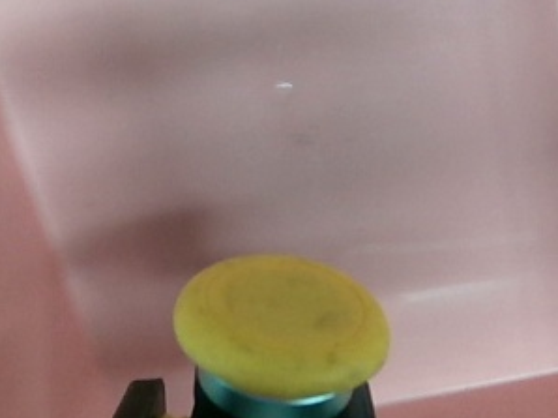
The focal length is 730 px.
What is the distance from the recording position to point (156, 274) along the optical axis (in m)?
0.313

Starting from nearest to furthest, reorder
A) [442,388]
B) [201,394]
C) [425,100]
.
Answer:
[201,394] → [425,100] → [442,388]

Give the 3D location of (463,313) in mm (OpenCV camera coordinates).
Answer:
(79, 45, 314)

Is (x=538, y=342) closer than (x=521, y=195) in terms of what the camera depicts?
No

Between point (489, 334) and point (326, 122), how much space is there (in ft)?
0.392

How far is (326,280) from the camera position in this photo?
149 mm

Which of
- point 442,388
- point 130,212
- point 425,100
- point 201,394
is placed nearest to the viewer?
point 201,394

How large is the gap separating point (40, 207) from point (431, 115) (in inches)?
6.44

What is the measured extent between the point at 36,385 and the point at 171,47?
0.467ft

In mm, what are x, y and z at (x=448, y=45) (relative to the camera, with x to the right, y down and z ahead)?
(64, -62, 269)

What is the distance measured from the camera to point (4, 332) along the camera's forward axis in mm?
278

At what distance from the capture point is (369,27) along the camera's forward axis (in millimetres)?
268

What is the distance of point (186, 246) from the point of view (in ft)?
1.008

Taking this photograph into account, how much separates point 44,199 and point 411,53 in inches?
6.29

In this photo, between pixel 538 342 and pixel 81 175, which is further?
pixel 538 342

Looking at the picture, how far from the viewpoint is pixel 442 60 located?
271 mm

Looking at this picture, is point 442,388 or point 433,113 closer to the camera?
point 433,113

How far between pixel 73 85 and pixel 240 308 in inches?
6.78

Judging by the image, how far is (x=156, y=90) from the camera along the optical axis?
281 mm

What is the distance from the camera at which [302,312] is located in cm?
14.1

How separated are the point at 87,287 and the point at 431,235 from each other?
148mm

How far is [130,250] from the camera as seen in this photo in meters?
0.309

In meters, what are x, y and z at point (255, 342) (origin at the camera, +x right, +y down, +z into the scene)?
(-0.004, 0.024, 0.133)
